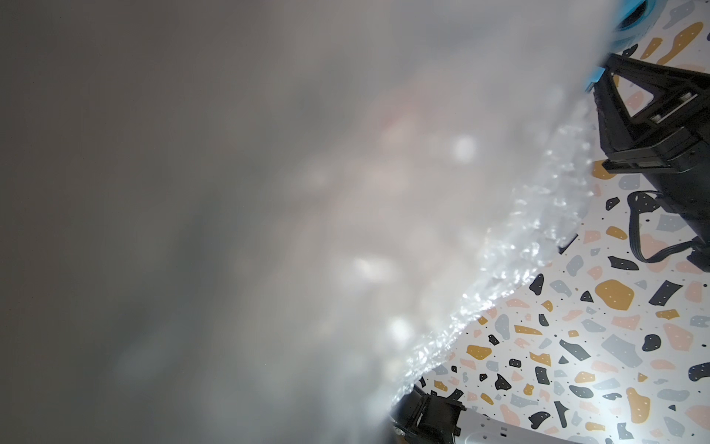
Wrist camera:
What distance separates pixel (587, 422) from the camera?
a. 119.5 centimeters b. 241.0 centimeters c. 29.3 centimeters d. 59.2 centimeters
d.

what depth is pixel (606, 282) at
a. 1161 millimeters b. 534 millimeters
b.

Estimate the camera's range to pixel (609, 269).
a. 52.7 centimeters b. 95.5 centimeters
a.

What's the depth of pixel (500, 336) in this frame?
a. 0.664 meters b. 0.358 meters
a.

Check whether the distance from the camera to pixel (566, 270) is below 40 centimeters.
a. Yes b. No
b.

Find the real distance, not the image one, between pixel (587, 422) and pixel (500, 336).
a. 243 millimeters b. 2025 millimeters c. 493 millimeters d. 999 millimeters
a.

